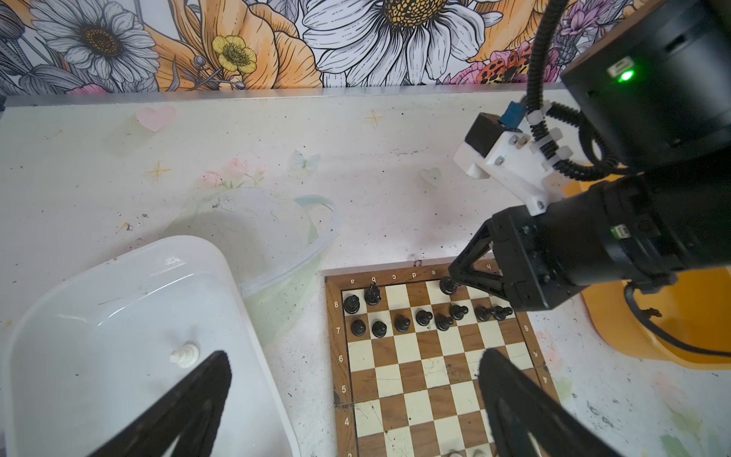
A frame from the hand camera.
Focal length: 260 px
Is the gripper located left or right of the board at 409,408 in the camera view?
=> left
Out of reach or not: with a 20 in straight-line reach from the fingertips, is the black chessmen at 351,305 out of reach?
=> no
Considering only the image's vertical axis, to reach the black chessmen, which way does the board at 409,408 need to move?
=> up
